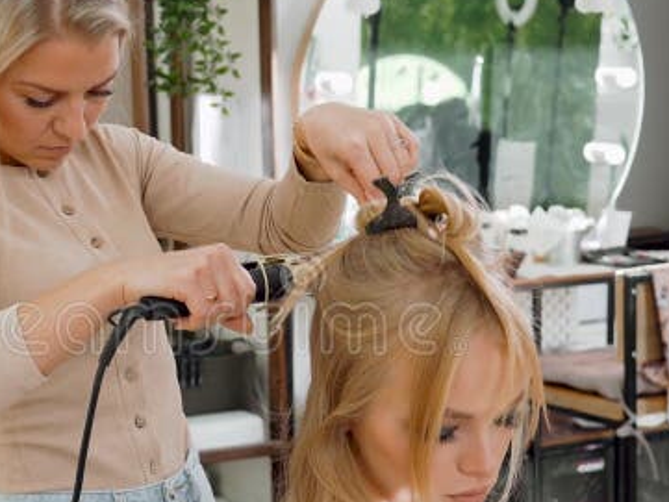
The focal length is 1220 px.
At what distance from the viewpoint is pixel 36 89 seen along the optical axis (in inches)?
42.9

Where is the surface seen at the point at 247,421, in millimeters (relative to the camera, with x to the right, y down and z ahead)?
(-192, 378, 2694)

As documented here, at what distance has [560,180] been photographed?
10.6ft

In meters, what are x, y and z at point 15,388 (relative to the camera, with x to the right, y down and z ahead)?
(-0.25, 0.11, 0.92)

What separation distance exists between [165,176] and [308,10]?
5.33 ft

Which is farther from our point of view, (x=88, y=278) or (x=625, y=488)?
(x=625, y=488)

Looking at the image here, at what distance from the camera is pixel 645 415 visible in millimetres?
2617

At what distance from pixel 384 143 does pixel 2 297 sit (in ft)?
1.27

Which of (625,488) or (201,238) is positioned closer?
(201,238)

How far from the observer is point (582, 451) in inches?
107

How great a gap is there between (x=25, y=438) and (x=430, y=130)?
1999 mm

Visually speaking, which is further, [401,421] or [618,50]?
[618,50]

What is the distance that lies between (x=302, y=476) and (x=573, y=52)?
7.47ft

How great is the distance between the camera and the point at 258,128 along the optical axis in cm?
292

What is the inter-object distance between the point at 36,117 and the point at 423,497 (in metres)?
0.51

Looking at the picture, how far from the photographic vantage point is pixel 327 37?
2867 millimetres

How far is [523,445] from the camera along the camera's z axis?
131 cm

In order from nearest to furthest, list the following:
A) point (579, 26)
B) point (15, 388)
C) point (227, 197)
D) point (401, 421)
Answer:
point (15, 388), point (401, 421), point (227, 197), point (579, 26)

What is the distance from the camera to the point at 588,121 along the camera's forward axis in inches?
129

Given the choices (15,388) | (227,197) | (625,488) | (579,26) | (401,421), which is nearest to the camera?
(15,388)

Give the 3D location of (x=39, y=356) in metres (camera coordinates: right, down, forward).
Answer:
(-0.23, 0.08, 0.92)

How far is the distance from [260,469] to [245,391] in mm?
181

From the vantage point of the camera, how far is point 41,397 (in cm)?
115
